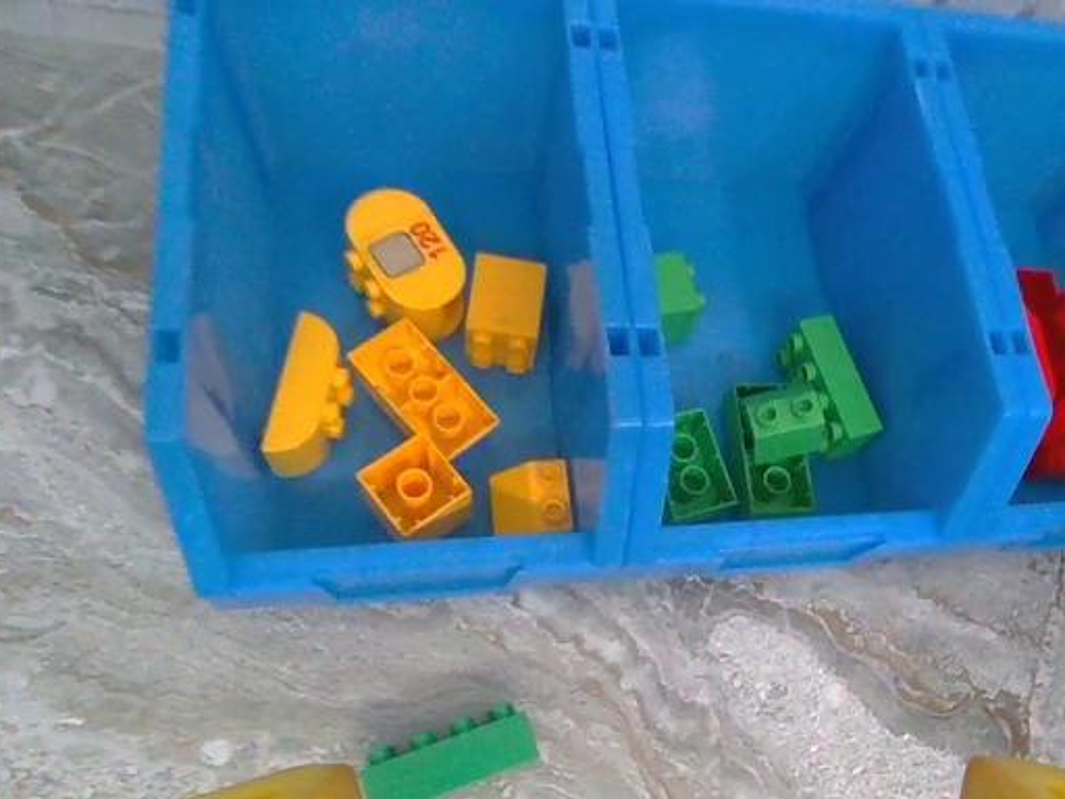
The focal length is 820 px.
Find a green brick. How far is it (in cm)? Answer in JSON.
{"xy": [452, 760], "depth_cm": 30.5}
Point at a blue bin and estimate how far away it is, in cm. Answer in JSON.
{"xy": [390, 573], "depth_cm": 29.7}
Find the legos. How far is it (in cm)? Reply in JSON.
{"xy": [772, 427], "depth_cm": 35.4}
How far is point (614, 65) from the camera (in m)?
0.318
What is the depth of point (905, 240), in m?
0.368
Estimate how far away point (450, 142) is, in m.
0.390
